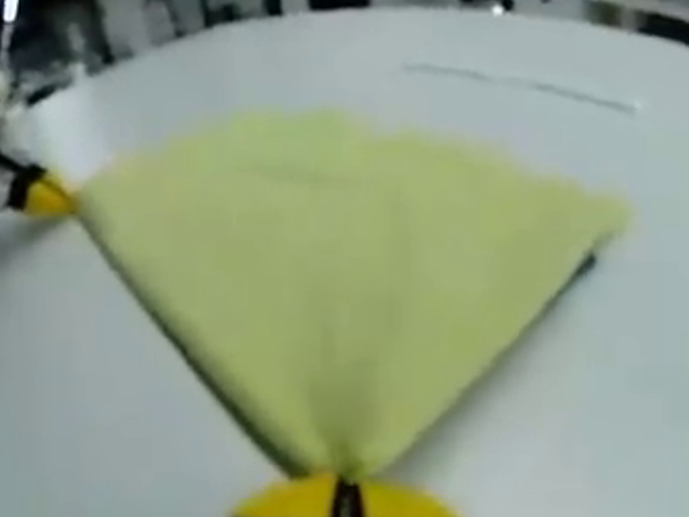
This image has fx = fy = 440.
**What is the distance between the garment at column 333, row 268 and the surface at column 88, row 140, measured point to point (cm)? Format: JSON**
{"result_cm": 55.1}

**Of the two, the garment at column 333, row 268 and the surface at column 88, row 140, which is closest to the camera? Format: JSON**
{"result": "garment at column 333, row 268"}

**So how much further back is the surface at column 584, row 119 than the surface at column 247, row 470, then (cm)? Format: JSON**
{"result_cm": 20.1}

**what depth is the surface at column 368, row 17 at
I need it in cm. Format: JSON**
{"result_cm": 105.8}

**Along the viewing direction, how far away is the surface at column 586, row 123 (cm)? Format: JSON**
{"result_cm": 32.7}

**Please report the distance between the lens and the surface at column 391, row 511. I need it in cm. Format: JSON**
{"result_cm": 8.8}

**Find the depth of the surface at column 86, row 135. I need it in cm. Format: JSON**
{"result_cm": 58.0}

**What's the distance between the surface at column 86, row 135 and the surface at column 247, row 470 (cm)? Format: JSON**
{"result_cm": 64.0}

